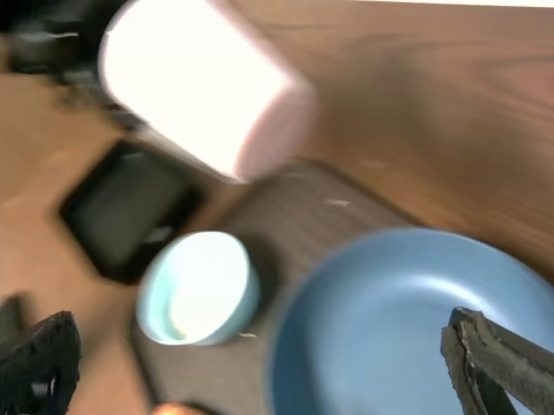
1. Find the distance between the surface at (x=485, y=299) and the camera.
About 27.8cm.
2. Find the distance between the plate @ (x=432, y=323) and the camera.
About 29.7cm.
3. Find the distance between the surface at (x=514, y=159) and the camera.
About 34.9cm.
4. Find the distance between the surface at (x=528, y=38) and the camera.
About 42.1cm.
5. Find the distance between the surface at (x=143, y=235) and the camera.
About 52.5cm.
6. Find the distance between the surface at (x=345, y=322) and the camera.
About 32.1cm.
